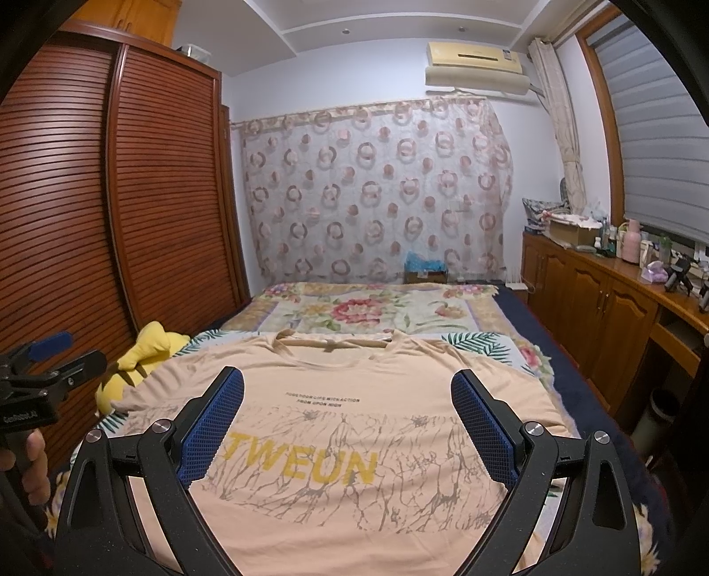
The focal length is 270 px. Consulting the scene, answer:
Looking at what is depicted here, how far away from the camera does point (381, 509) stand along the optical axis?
0.197 m

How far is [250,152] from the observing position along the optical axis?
211.3 centimetres

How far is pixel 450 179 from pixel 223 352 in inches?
81.27

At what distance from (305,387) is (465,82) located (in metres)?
2.356

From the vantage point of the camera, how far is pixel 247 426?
0.316 meters

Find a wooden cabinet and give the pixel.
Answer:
(598,301)

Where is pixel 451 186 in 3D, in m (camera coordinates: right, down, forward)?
(0.828, -0.858, 1.942)

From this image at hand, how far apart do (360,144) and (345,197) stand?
1.524 ft

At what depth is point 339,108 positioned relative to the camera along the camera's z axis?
1878 mm

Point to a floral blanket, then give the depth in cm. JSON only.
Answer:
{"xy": [372, 310], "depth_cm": 133.2}

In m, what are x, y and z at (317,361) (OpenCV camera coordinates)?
(-0.051, 0.116, 0.457)

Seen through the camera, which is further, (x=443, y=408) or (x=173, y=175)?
(x=173, y=175)

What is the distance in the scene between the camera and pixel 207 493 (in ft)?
0.677

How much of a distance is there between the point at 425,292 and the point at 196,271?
3.934ft

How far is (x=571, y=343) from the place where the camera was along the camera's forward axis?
4.045 ft

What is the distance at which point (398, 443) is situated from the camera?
10.96 inches

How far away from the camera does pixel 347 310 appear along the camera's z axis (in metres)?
1.359

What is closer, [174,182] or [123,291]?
[123,291]

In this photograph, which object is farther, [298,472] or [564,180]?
[564,180]
